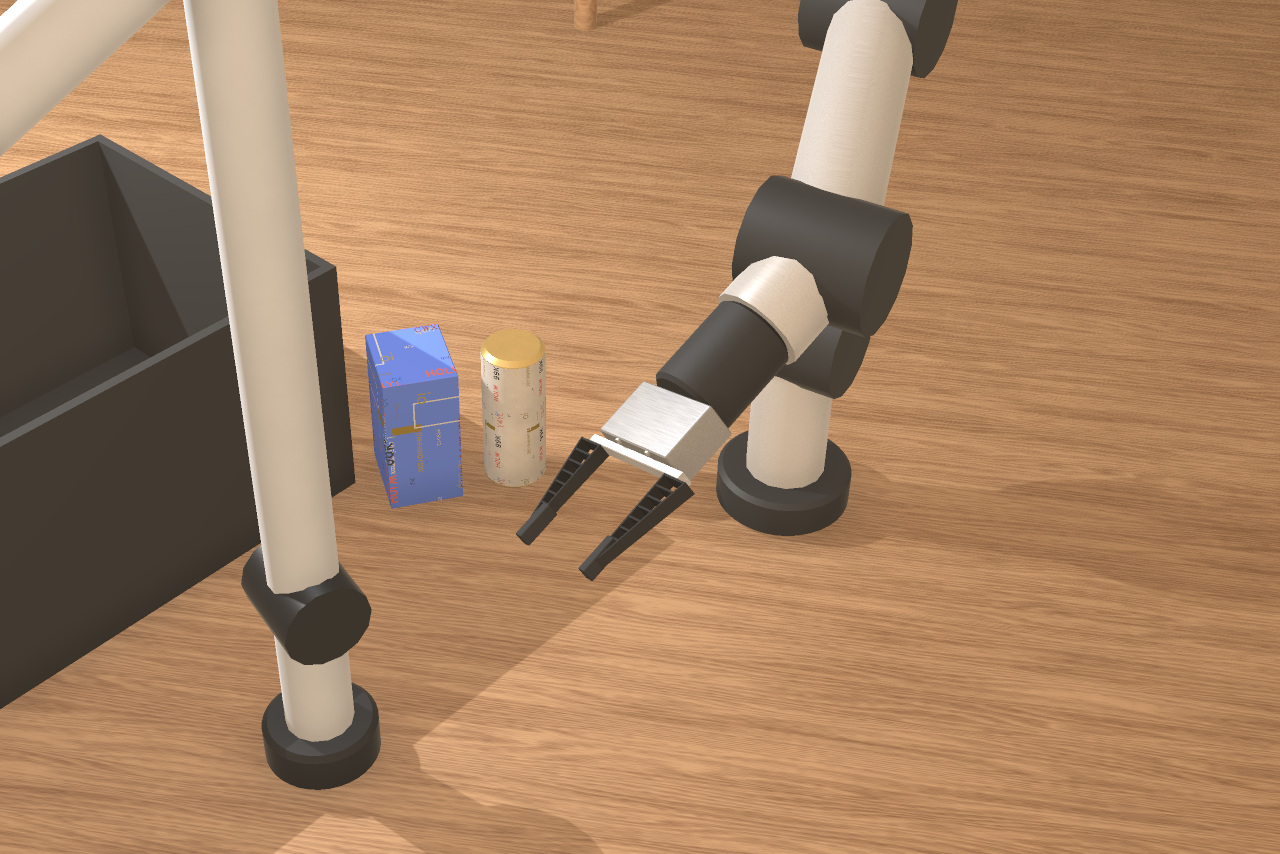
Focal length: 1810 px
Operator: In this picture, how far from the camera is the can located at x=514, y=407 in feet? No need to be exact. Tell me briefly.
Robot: Roughly 5 feet from the viewpoint.
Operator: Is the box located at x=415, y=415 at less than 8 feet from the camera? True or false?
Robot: true
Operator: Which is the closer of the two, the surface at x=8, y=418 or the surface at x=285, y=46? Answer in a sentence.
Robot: The nearer one is the surface at x=8, y=418.
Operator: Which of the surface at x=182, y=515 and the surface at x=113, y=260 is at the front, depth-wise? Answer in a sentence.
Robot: The surface at x=182, y=515 is closest.
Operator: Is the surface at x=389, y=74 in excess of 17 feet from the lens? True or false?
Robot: false
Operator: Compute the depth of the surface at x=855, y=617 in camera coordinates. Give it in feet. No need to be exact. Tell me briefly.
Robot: 5 feet.
